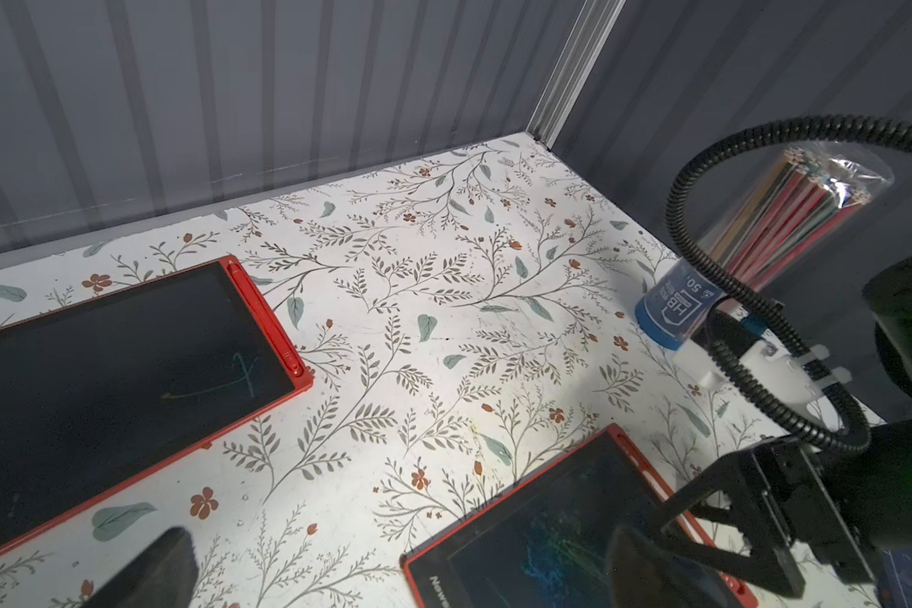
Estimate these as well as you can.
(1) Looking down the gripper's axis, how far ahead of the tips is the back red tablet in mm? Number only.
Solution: 163
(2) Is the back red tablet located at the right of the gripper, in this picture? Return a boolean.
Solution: false
